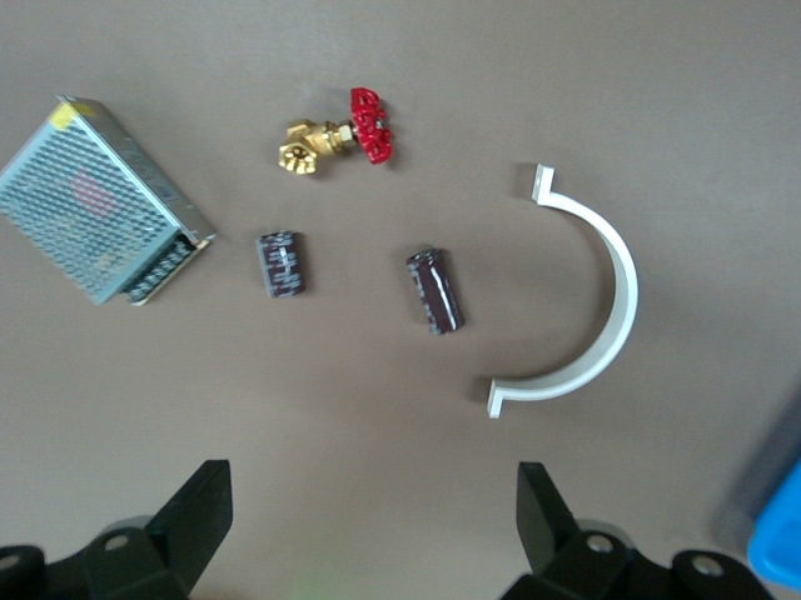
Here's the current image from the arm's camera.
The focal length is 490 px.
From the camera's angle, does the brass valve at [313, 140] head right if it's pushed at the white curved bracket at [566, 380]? yes
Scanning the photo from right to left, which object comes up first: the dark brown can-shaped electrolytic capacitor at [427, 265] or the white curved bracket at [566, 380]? the white curved bracket
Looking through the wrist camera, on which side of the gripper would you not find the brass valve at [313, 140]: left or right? right
